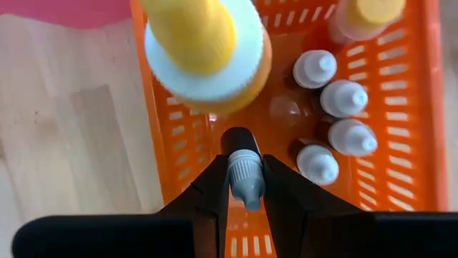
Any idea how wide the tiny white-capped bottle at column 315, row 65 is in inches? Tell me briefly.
That'd be about 0.7 inches.
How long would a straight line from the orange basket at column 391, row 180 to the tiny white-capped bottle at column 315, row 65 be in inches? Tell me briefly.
Close to 2.6 inches.
